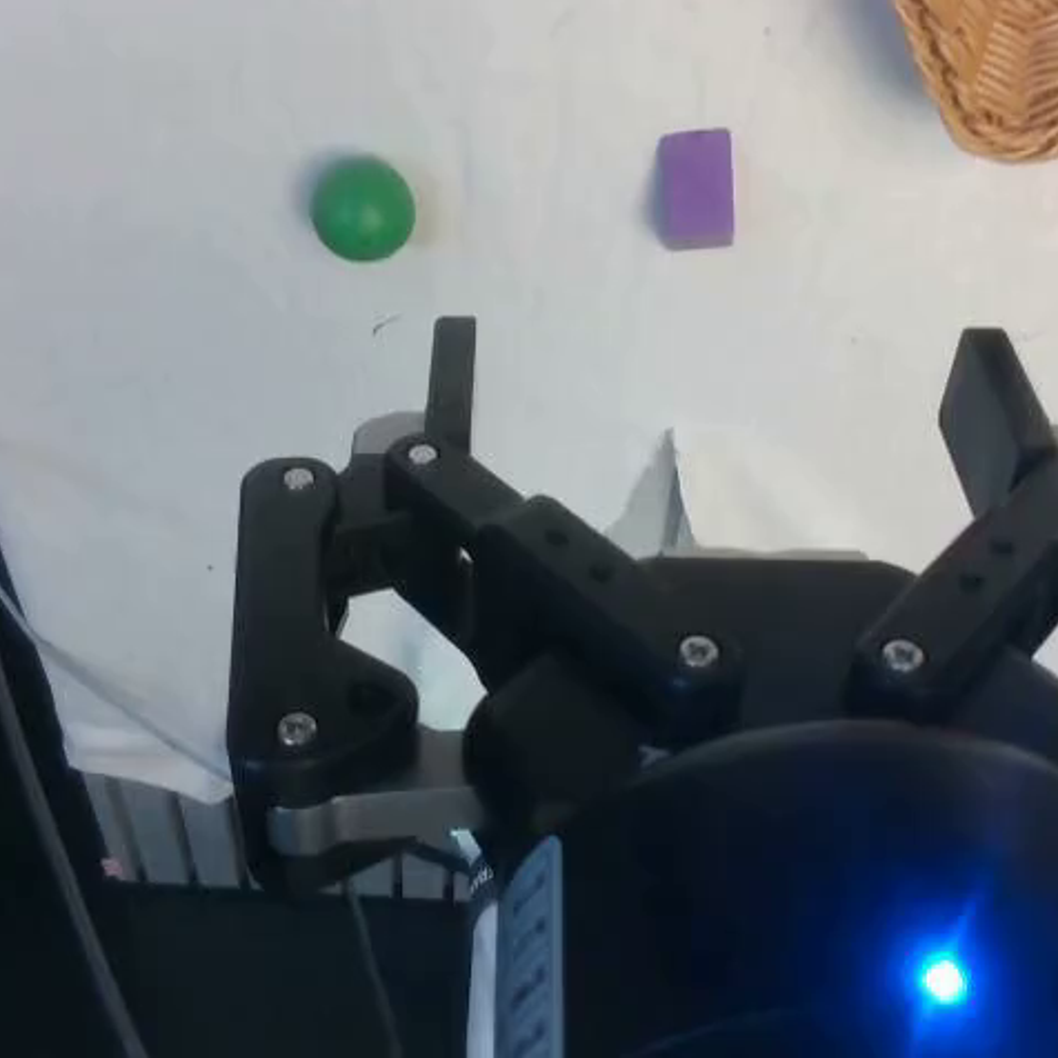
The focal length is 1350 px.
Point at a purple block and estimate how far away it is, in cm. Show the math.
Pixel: (694, 158)
Opposite edges: (692, 132), (698, 248)
Size in pixels = √((698 − 692)² + (248 − 132)²) = 116 px
True size ≈ 4.7 cm
Depth = focal length × true size / size in pixels = 1350 × 4.7 / 116 = 54.7 cm
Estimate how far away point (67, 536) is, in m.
0.77
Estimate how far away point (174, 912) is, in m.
1.09
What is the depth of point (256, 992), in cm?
108.0
